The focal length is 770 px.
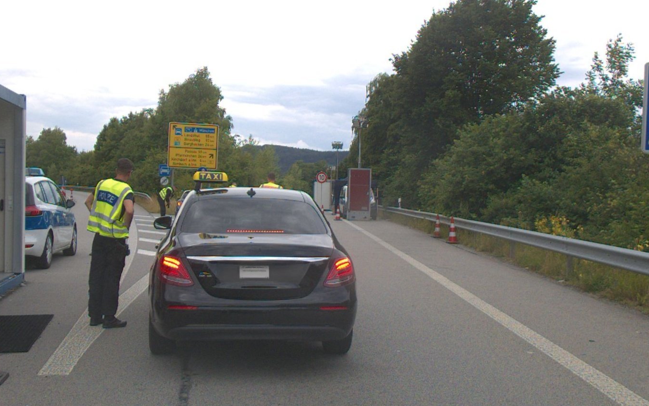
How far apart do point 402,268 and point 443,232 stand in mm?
11730

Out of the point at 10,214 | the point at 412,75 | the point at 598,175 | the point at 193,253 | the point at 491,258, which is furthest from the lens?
the point at 412,75

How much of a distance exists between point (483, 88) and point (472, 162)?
1653 centimetres

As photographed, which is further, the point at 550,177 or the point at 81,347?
the point at 550,177

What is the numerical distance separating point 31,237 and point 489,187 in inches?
603

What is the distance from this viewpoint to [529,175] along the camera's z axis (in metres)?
20.8

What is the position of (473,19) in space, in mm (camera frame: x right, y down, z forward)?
(7930, -9371, 41583)

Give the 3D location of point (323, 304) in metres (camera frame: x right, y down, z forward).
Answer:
(-0.01, 0.76, 6.13)

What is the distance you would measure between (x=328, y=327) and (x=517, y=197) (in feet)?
58.3

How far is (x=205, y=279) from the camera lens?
6.15m

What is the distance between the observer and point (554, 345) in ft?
25.9

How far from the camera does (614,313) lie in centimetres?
1012

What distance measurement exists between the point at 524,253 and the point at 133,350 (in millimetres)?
11914

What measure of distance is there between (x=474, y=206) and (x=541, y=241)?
9419 mm

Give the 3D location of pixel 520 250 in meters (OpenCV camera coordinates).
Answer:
(4.49, 1.02, 17.97)

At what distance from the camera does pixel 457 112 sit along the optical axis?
135ft

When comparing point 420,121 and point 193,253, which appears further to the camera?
point 420,121

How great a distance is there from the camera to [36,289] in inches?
439

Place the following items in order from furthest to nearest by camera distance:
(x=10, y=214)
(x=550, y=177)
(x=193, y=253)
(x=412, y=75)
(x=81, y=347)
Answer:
1. (x=412, y=75)
2. (x=550, y=177)
3. (x=10, y=214)
4. (x=81, y=347)
5. (x=193, y=253)

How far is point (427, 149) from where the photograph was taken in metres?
42.7

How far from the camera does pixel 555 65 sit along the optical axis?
4259 centimetres

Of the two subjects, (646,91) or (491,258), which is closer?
(646,91)

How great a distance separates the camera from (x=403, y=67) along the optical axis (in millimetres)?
44021
